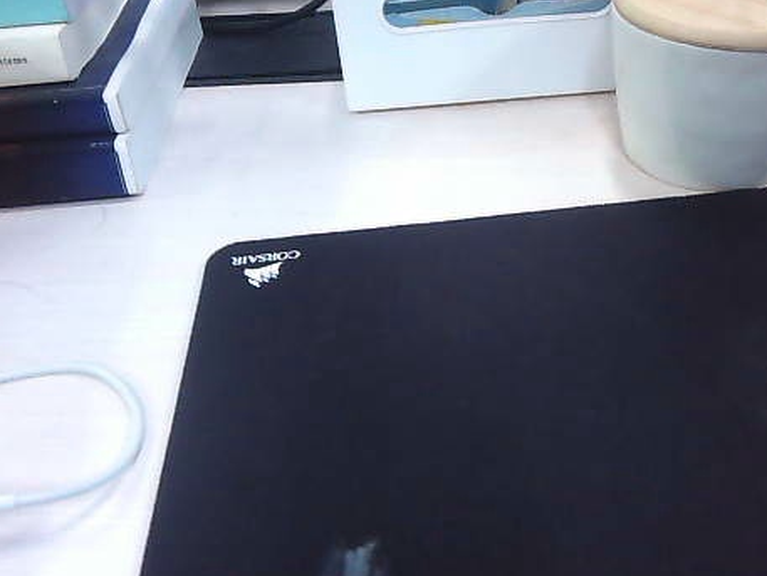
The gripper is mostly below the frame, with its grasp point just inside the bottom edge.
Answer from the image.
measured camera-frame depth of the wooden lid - 31.0 centimetres.
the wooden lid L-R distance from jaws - Right: 13.2 centimetres.
